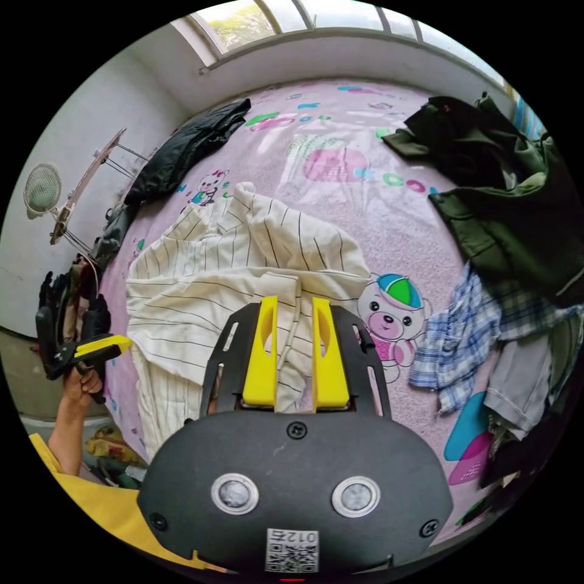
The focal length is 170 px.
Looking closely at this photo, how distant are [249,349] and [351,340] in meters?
0.051

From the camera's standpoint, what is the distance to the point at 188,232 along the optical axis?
0.902 ft

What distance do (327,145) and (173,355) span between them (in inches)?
19.49

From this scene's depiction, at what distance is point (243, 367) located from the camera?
69 mm

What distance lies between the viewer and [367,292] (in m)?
0.192

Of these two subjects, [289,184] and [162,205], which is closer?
[289,184]

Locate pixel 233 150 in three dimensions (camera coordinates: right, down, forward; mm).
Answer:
(-167, -419, 365)

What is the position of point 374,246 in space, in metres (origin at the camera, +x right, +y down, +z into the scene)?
(0.109, -0.066, 0.204)

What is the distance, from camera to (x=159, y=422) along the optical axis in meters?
0.215

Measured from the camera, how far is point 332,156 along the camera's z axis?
0.864ft

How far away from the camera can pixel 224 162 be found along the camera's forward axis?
356 mm

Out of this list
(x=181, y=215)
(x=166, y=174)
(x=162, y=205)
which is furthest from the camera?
(x=162, y=205)

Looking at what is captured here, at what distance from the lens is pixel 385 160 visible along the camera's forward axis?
9.23 inches

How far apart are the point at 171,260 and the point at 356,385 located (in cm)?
36.3

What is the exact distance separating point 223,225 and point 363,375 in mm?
294

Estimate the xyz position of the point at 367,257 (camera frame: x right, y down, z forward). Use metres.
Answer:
(0.096, -0.050, 0.201)

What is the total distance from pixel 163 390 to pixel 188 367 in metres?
0.118

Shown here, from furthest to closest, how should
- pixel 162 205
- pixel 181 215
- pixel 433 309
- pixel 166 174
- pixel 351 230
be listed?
1. pixel 162 205
2. pixel 166 174
3. pixel 181 215
4. pixel 351 230
5. pixel 433 309

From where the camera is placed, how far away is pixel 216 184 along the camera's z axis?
332 millimetres

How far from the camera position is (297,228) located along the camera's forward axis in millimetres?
173

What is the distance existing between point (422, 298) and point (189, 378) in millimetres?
322

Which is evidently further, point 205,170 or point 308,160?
point 205,170

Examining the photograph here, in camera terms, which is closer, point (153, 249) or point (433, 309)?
point (433, 309)
